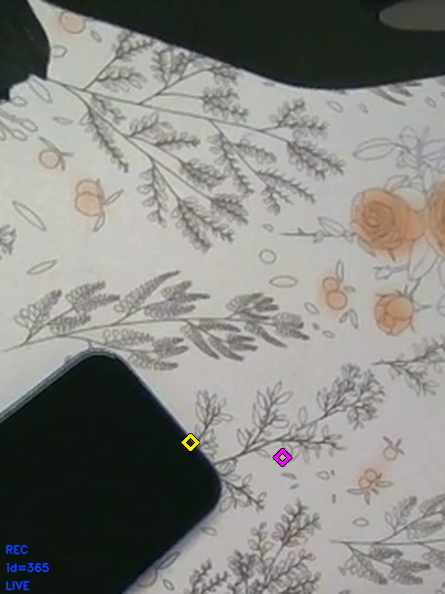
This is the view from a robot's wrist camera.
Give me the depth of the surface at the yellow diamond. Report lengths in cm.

28.3

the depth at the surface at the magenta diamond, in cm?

29.8

